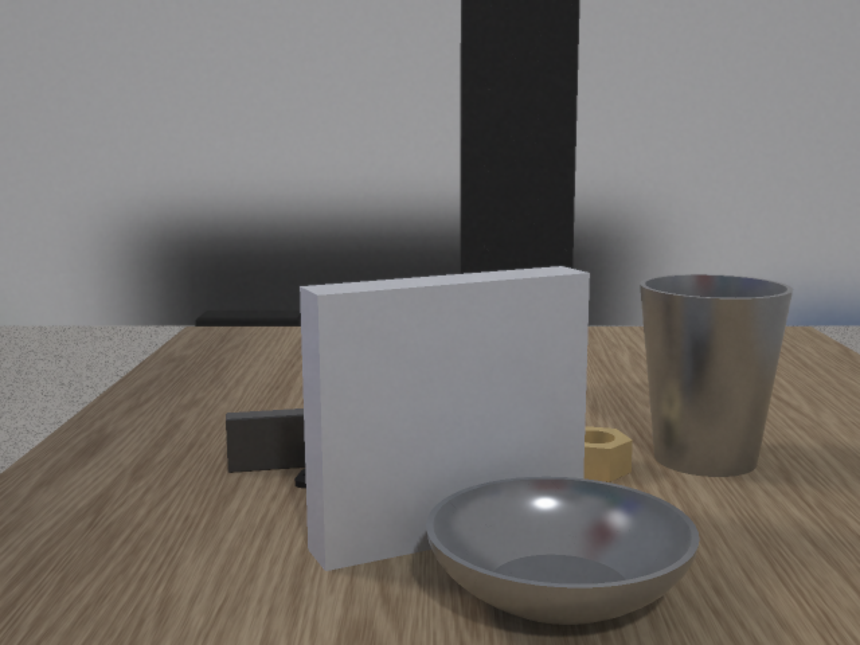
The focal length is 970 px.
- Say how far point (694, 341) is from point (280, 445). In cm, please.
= 24.8
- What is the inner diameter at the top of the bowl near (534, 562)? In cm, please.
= 11.0
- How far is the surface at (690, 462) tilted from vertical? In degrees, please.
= 7
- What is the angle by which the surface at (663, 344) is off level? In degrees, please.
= 83
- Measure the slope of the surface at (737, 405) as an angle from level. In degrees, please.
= 83
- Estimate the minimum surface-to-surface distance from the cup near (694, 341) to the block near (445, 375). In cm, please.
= 7.7
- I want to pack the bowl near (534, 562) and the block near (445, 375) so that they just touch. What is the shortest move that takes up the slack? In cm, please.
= 1.0
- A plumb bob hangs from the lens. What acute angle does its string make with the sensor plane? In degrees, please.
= 12
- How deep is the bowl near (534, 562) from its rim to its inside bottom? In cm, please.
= 2.8
